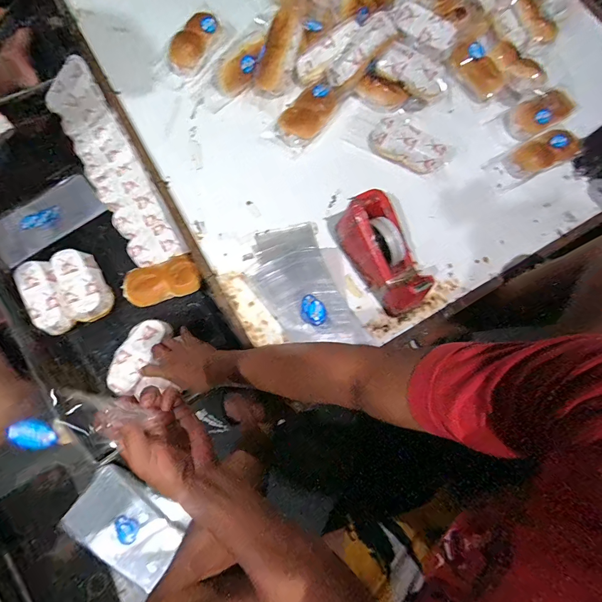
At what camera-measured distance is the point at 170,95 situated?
2.264ft

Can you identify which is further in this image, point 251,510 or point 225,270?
point 225,270

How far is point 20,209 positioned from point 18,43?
0.71 m

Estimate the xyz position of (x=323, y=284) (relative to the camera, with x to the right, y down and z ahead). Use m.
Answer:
(0.040, -0.029, 0.605)

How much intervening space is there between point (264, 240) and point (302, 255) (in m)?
0.08

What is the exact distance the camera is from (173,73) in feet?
2.28

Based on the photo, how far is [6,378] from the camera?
1.861ft

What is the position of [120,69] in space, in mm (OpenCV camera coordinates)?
(-381, -490, 704)

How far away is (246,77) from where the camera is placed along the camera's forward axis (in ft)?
2.25

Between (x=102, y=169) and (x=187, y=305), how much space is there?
356mm

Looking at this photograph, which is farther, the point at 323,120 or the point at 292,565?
the point at 323,120

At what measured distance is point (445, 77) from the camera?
0.72 metres

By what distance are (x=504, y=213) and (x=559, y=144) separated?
17.9cm

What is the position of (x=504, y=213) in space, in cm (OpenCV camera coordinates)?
(43.2, -18.6, 70.8)

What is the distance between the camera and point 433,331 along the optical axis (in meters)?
0.61

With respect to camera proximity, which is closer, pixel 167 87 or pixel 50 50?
pixel 167 87

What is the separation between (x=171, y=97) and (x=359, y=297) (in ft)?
1.85

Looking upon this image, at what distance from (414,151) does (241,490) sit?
0.66 metres

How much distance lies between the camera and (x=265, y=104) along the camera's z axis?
2.337ft

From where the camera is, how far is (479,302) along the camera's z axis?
2.048 ft

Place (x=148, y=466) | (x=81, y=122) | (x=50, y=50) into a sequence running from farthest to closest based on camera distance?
1. (x=50, y=50)
2. (x=81, y=122)
3. (x=148, y=466)

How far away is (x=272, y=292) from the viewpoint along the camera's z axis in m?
0.60

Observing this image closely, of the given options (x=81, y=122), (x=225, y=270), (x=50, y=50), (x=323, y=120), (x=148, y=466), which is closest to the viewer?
(x=148, y=466)
